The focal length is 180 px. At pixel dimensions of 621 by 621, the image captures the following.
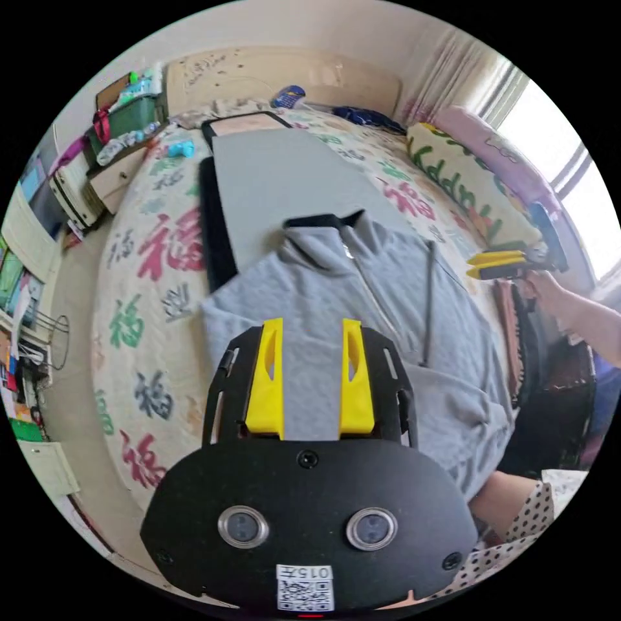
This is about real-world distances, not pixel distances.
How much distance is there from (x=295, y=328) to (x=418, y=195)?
841mm

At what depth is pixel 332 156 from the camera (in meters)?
0.61

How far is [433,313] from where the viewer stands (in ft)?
1.30

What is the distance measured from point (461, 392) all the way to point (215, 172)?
998 millimetres

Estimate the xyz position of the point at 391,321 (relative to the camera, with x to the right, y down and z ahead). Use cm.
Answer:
(16.5, 0.9, 36.4)

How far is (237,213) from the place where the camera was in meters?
0.40

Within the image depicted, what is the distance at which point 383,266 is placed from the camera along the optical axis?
0.41 meters

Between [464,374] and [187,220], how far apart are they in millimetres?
844

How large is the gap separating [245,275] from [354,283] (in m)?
0.23

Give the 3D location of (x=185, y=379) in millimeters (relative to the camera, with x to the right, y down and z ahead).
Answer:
(-233, 113, 274)

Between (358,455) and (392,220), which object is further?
(392,220)

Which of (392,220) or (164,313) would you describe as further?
(392,220)

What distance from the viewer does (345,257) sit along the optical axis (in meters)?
0.38

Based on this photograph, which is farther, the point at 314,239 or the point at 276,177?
the point at 276,177

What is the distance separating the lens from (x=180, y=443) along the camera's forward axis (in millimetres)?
234

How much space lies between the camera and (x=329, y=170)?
1.817 ft

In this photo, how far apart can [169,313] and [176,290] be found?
2.07 inches

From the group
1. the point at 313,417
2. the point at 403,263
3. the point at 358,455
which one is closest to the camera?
the point at 358,455

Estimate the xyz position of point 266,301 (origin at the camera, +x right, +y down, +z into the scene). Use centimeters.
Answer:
(-8.7, -3.1, 33.6)

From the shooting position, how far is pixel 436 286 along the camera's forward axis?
42.6cm

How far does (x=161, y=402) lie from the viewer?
9.88 inches

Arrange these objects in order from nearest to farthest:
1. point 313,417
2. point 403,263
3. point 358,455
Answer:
1. point 358,455
2. point 313,417
3. point 403,263

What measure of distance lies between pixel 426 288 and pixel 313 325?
320mm
